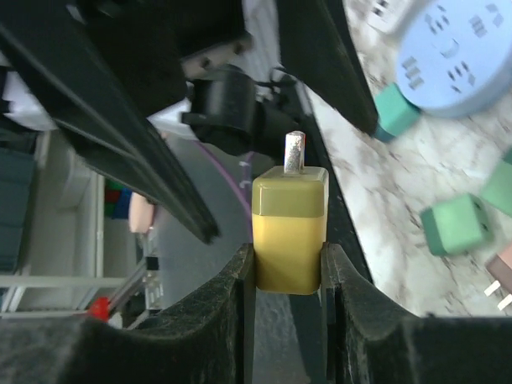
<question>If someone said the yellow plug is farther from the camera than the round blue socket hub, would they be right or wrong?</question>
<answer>wrong</answer>
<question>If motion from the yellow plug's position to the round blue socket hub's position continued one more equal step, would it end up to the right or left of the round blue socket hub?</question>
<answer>right</answer>
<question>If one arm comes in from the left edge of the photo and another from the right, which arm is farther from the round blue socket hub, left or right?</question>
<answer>left</answer>
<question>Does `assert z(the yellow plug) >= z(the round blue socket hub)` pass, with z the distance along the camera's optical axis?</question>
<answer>no</answer>
